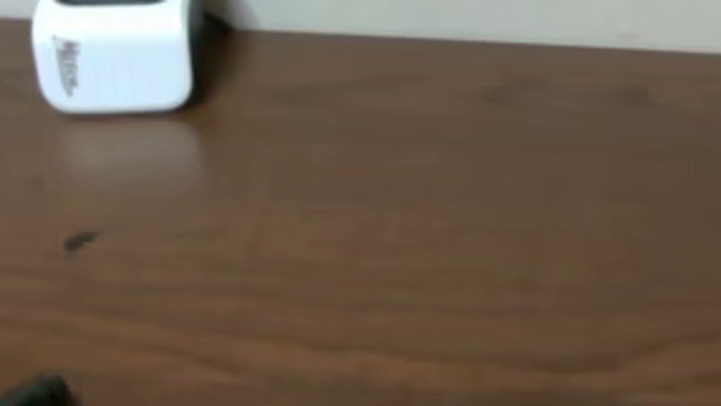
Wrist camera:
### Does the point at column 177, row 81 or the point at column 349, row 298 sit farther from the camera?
the point at column 177, row 81

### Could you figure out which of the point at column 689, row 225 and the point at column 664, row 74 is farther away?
the point at column 664, row 74

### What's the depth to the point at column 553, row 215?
approx. 421 mm

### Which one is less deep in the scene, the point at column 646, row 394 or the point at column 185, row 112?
the point at column 646, row 394

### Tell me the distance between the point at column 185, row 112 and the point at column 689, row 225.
approx. 308 mm

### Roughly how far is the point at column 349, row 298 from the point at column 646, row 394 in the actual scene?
approx. 135 mm

